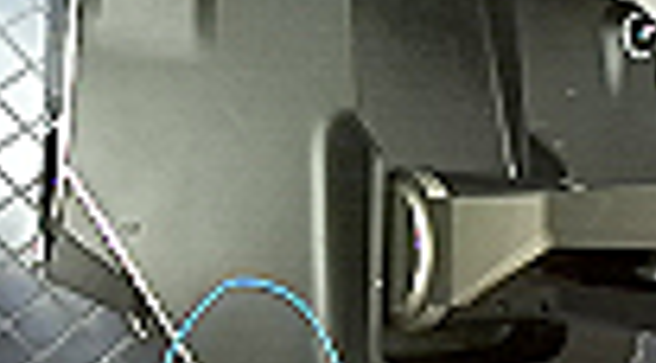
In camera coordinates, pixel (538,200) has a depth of 326 mm.
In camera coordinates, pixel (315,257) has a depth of 444 mm.
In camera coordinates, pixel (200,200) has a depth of 425 mm.
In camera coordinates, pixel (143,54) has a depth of 434 mm.
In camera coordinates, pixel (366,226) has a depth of 437 mm.
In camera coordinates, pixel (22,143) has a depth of 653 mm.
